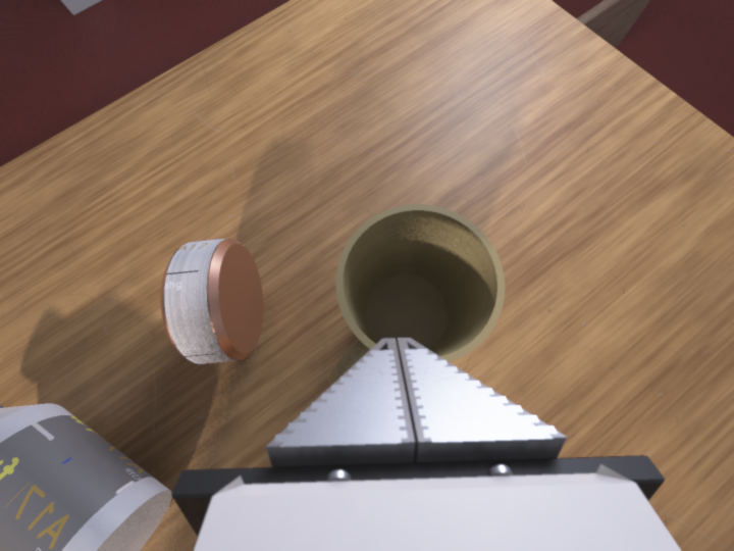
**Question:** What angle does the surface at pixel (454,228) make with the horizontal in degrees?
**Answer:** 89

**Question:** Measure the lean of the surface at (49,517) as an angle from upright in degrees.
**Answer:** 69

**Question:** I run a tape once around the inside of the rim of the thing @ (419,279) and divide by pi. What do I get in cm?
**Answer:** 7.7

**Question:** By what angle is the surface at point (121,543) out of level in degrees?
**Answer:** 90

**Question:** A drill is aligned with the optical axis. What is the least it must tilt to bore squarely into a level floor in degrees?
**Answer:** 17

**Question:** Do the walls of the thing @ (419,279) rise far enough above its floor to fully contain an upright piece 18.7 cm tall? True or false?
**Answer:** false

